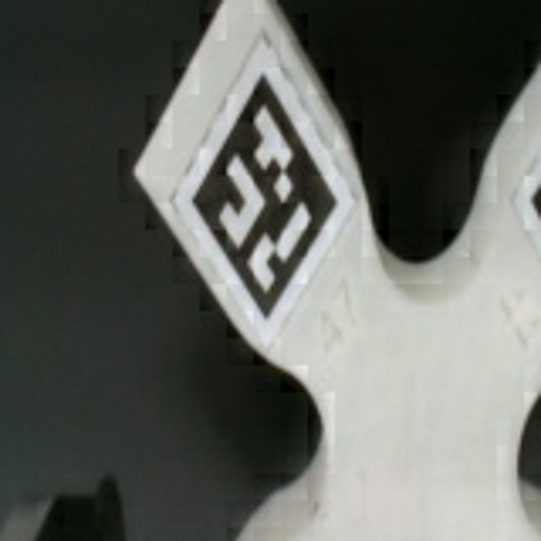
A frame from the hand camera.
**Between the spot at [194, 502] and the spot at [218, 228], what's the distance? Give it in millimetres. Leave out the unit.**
73

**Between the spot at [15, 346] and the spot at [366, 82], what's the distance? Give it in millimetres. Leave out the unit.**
103

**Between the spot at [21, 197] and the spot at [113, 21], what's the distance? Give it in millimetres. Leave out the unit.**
36

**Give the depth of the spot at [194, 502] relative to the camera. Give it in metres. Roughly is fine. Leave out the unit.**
0.16

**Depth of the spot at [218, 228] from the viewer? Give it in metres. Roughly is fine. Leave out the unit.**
0.10

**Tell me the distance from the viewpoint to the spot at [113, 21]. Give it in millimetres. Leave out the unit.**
134

